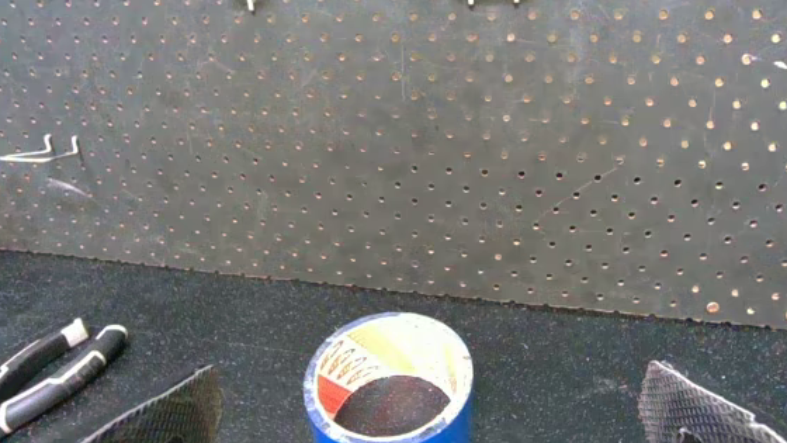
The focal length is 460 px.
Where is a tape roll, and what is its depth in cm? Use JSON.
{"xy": [388, 371], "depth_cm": 30.1}
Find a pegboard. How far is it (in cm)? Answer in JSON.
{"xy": [595, 148], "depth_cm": 30.8}
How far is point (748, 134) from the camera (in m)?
0.283
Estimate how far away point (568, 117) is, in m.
0.304
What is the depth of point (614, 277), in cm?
34.0
